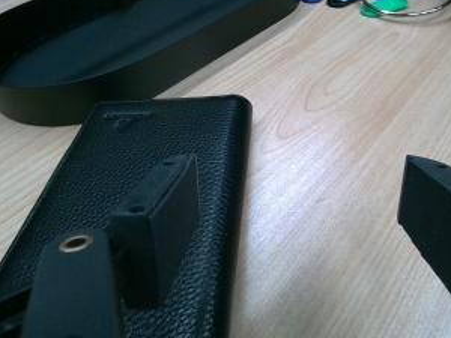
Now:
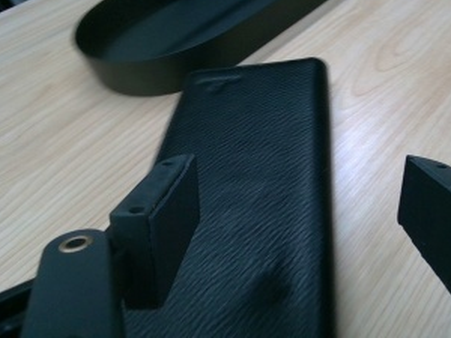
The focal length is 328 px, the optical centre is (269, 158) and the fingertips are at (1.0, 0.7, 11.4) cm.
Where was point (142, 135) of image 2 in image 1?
[32, 175]
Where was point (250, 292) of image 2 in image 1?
out of view
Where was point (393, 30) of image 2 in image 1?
[326, 67]
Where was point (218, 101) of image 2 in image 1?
[124, 139]
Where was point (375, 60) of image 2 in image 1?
[304, 99]
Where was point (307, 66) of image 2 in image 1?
[228, 104]
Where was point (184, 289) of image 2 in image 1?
out of view
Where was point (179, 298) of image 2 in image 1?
out of view
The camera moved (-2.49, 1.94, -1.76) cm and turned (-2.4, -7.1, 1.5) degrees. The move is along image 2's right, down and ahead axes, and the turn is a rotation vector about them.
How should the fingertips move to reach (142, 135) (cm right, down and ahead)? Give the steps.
In image 1: (32, 175)
Lens distortion: small
Without the rotation = (32, 175) rotated by (2.4, 7.1, -1.5) degrees = (90, 166)
Disparity in x = 90 − 142 = -52 px
Pixels from centre = 90 − 269 = -179 px
Depth = (focal length × move right − pixels from centre × move ahead) / disparity = (328 × (-2.49) − (-179) × (-1.76)) / (-52) = (-816.72 − 315.04) / (-52) = -1131.76 / (-52) = 21.8 cm
Right of the camera = (x − centre x) × depth / focal length = (142 − 269) × 21.8 / 328 = -8.4 cm
Down from the camera = (y − centre y) × depth / focal length = (135 − 158) × 21.8 / 328 = -1.5 cm
Offset = (right, down, depth) − fingertips = (-8.4, -1.5, 21.8) − (1.0, 0.7, 11.4) = (-9.4, -2.2, 10.4) cm
Between the fingers? no
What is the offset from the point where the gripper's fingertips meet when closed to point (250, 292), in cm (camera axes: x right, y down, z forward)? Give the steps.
In image 1: out of view, so can't triangulate
Estimated depth ≈ 12.2 cm
Right of the camera = (x − centre x) × depth / focal length = (250 − 269) × 12.2 / 328 = -0.7 cm
Down from the camera = (y − centre y) × depth / focal length = (292 − 158) × 12.2 / 328 = 5.0 cm
Offset = (right, down, depth) − fingertips = (-0.7, 5.0, 12.2) − (1.0, 0.7, 11.4) = (-1.7, 4.3, 0.8) cm
Between the fingers? no
